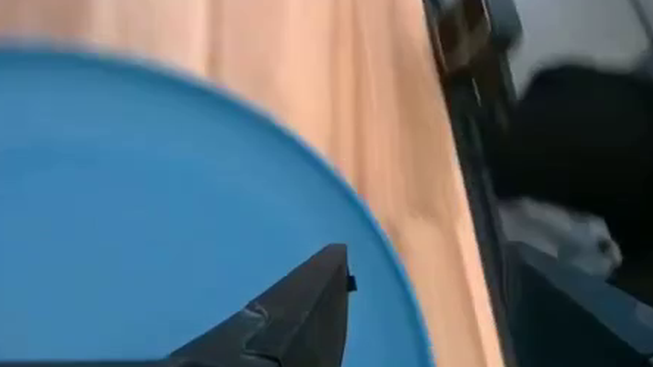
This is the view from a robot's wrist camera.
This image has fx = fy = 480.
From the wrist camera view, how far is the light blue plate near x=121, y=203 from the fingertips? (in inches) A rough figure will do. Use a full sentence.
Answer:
Right now, the light blue plate is 5 inches from the gripper tips.
